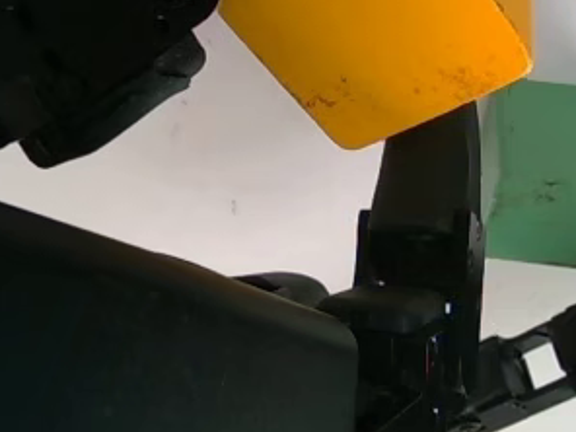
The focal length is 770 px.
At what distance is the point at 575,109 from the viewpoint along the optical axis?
0.27m

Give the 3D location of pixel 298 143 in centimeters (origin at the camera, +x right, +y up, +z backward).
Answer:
(0.4, 3.0, -31.3)

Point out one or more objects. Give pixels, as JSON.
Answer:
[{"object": "yellow block", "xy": [386, 0]}]

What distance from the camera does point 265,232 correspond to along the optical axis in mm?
360

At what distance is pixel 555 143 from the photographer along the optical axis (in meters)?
0.26

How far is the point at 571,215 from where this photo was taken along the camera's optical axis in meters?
0.27

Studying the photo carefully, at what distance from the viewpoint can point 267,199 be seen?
0.34 meters

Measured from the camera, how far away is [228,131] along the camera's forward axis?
0.31m

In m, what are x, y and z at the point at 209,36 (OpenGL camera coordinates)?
(-0.029, 0.066, -0.275)

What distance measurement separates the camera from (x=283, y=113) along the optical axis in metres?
0.30

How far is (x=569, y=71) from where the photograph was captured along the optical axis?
27.2 cm
